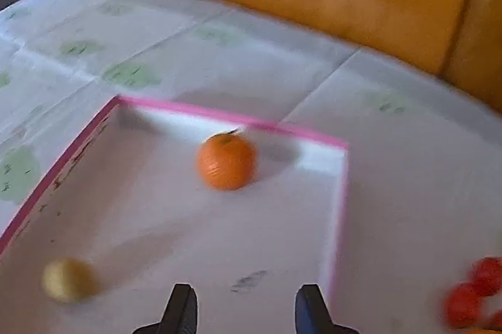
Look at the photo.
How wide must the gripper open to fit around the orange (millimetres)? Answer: 41
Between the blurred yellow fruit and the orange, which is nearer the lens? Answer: blurred yellow fruit
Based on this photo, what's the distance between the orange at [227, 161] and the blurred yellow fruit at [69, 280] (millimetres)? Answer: 122
